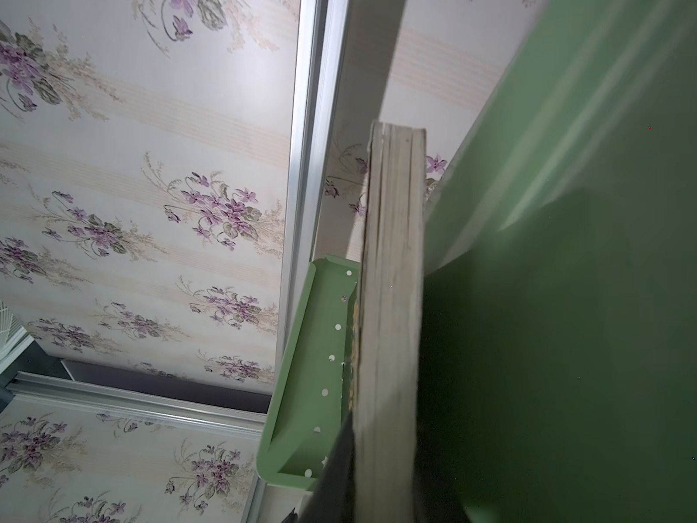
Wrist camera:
- camera depth of point 193,254: 47.3 centimeters
- distance from camera to point 233,125: 32.1 centimeters
- Euclidean point 228,448–point 109,395: 28.4 centimeters
- nearest pick (point 270,215, point 228,448): point 270,215
- estimated depth of point 59,258: 52.6 centimeters
- point 109,395 depth: 72.0 centimeters
- point-to-point distance point 116,68–point 193,254: 23.5 centimeters
- range to point 116,68: 30.3 centimeters
